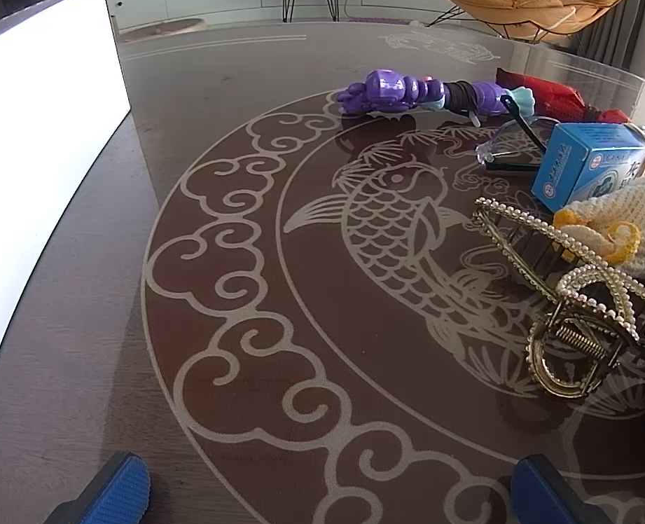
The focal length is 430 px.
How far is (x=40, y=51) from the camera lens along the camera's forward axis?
0.530 feet

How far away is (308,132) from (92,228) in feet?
0.41

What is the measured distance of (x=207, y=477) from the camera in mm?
106

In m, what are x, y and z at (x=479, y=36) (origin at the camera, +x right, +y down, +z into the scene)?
(0.177, -0.270, 0.429)

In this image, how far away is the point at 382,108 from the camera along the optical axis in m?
0.23

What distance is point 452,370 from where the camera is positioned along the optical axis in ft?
0.43

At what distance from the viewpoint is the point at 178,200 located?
19.5 cm

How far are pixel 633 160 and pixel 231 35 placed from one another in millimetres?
391

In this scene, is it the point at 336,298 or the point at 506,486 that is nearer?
the point at 506,486

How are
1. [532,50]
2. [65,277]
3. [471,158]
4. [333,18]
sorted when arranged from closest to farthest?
[65,277] → [471,158] → [532,50] → [333,18]

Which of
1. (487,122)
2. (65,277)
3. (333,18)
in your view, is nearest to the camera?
(65,277)

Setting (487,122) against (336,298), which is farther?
(487,122)

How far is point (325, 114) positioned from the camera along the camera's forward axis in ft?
0.84

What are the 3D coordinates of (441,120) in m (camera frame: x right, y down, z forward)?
(0.073, -0.090, 0.253)

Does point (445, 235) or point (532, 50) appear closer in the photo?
point (445, 235)

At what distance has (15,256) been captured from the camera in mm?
153

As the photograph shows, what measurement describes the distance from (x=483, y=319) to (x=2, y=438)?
0.582ft

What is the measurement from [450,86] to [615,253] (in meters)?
0.15

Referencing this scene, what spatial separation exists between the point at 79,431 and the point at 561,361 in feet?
0.54

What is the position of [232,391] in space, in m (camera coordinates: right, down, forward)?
(-0.028, 0.039, 0.126)

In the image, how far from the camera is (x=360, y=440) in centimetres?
11.4

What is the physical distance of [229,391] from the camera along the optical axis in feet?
0.41

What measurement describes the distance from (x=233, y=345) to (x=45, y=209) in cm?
12.6
